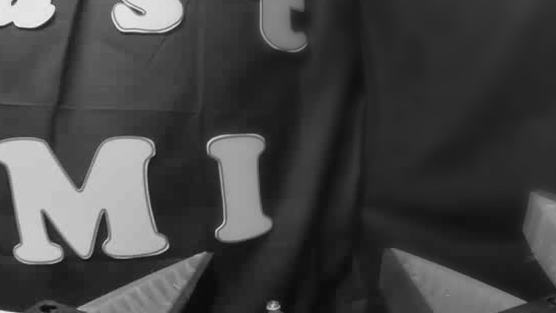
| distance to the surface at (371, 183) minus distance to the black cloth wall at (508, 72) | 27.8 centimetres |
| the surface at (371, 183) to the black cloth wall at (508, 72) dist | 53.5 centimetres |
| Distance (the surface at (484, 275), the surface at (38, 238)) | 109.0 centimetres |
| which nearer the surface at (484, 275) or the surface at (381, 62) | The surface at (484, 275) |
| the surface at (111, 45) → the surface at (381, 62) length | 78.9 centimetres |
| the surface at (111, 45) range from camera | 66.3 centimetres |
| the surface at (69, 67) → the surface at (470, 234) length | 109.1 centimetres |
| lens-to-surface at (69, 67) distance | 60.9 centimetres |
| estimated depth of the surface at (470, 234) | 72.4 centimetres |
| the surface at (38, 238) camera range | 53.7 centimetres |
